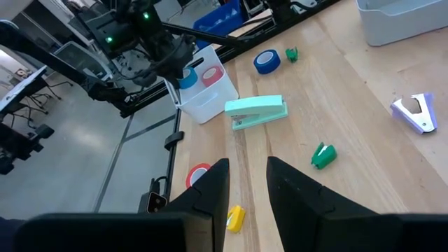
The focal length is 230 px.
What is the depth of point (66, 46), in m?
2.98
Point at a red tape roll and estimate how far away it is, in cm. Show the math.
Pixel: (213, 73)
Opposite edges: (203, 81), (221, 69)
Span in pixels = √((221 - 203)² + (81 - 69)²) = 22 px
Actual span ≈ 6.0 cm
Depth = focal length · actual span / span in pixels = 230 · 6.0 / 22 = 62.7 cm
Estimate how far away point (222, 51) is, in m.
0.71
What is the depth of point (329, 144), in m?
0.35
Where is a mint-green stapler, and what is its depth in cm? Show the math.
Pixel: (254, 110)
Opposite edges: (230, 116), (285, 105)
Span in pixels = √((285 - 230)² + (116 - 105)²) = 56 px
Actual span ≈ 10.7 cm
Depth = focal length · actual span / span in pixels = 230 · 10.7 / 56 = 43.9 cm
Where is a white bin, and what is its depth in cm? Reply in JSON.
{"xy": [203, 105], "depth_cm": 51.9}
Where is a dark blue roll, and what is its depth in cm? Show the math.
Pixel: (267, 61)
Opposite edges: (255, 67), (278, 56)
Span in pixels = √((278 - 255)² + (67 - 56)²) = 25 px
Actual span ≈ 6.0 cm
Depth = focal length · actual span / span in pixels = 230 · 6.0 / 25 = 55.2 cm
